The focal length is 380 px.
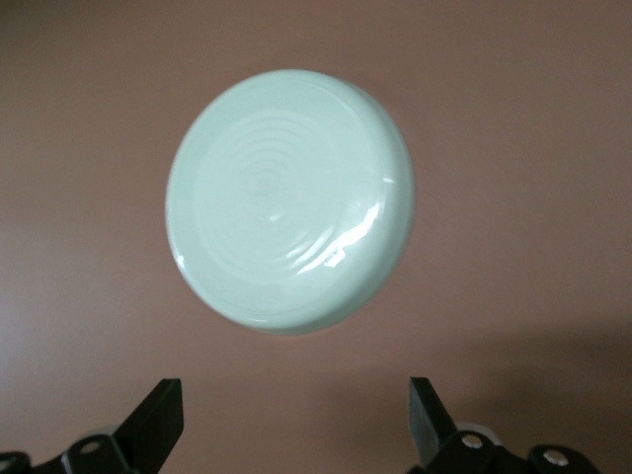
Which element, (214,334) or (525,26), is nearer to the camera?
(525,26)

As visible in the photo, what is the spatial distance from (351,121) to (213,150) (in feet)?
0.303

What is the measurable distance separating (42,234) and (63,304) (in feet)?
0.230

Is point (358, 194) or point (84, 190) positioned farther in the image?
point (84, 190)

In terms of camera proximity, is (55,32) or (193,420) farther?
(55,32)

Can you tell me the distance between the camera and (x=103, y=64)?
1.079ft

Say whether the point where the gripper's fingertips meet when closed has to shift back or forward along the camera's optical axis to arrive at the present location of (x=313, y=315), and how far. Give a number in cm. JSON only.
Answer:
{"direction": "forward", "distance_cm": 5.5}

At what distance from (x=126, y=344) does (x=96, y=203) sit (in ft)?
0.399

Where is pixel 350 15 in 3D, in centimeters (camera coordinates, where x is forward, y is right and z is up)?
(24.6, 2.0, 14.6)

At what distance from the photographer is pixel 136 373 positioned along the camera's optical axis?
29.6 centimetres

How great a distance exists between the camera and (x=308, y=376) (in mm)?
244

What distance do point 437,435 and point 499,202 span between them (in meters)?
0.138

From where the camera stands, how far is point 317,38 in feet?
0.833

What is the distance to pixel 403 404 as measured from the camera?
8.68 inches

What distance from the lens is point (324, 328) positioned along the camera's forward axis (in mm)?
237

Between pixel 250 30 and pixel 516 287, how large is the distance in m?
0.246

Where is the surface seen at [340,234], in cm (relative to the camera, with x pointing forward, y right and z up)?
(21.2, 1.2, 0.4)

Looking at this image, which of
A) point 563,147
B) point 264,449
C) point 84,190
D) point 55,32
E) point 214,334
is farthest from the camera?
point 55,32

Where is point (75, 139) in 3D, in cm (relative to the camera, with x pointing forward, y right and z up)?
(33.8, -21.7, 9.1)

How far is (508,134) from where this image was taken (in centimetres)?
20.7

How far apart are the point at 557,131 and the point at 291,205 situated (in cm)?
14.8

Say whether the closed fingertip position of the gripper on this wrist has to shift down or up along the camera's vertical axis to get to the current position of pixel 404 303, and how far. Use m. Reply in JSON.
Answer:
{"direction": "up", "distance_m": 0.026}

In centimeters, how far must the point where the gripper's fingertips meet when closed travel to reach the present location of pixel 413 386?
5.2

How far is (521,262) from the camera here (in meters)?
0.202

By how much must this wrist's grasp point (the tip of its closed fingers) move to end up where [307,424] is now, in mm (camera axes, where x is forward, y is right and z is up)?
(78, 3, -54)

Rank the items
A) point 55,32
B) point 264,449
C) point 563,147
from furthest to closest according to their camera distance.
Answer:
point 55,32, point 264,449, point 563,147

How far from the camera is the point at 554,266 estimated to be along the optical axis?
19.7 centimetres
